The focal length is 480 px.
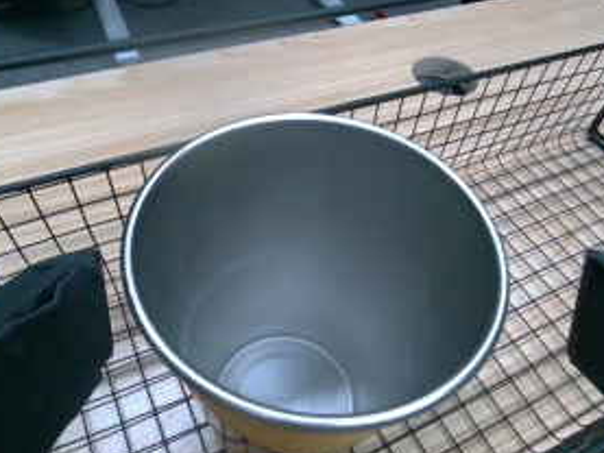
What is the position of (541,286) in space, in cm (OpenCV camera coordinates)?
(12.2, 3.1, 24.1)

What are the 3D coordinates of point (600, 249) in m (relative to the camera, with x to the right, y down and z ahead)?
(0.164, 0.013, 0.262)

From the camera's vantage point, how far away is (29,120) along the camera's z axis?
0.28 meters

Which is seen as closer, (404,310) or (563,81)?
(404,310)

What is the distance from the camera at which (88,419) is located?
7.15 inches

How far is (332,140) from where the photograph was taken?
13.6 cm

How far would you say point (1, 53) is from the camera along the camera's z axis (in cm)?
135.8

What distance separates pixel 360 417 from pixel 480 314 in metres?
0.04

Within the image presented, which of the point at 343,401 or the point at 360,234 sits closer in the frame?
the point at 360,234

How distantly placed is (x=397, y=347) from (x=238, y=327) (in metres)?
0.06

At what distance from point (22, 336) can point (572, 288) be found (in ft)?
0.83

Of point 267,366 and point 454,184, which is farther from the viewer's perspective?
point 267,366

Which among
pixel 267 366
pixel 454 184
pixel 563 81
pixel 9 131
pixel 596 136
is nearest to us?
pixel 454 184

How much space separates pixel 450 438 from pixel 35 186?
184 mm

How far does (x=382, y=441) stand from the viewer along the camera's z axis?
0.618ft

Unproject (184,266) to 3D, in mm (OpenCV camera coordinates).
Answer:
(-35, 12, 138)

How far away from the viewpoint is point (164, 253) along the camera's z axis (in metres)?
0.12

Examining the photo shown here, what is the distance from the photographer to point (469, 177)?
0.29m

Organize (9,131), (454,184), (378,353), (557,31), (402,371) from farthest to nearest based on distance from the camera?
(557,31) > (9,131) > (378,353) > (402,371) > (454,184)

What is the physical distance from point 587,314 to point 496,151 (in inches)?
9.67

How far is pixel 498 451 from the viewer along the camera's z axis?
0.622ft

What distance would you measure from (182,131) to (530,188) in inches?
8.48

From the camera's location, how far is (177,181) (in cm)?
12.2
